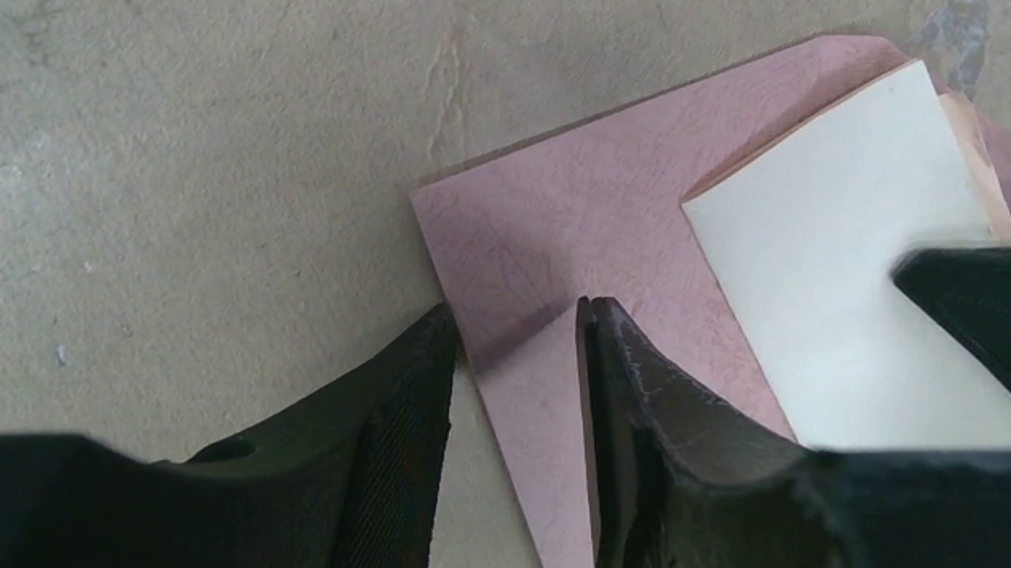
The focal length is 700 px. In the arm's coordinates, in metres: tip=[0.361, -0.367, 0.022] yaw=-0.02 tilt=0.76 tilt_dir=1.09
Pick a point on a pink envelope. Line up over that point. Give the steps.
Pink envelope: at (554, 225)
Spot straight below the gripper: (512, 296)
Error right in the image ≈ 0.010 m
Error up in the image ≈ 0.015 m
Image right, in the arm's axes = (cos(yaw), sin(yaw)) = (cos(-0.02), sin(-0.02)) = (1.000, -0.020)
Image up, in the arm's axes = (-sin(yaw), cos(yaw)) = (0.020, 1.000)
Move = error right × image right + error up × image up = 0.010 × (1.000, -0.020) + 0.015 × (0.020, 1.000) = (0.010, 0.015) m
Target = tip + move = (0.361, -0.367) + (0.010, 0.015) = (0.371, -0.352) m
Length of the move = √(0.010² + 0.015²) = 0.018 m
Lined up before moving (within 0.02 m)? 0.018 < 0.02, so yes
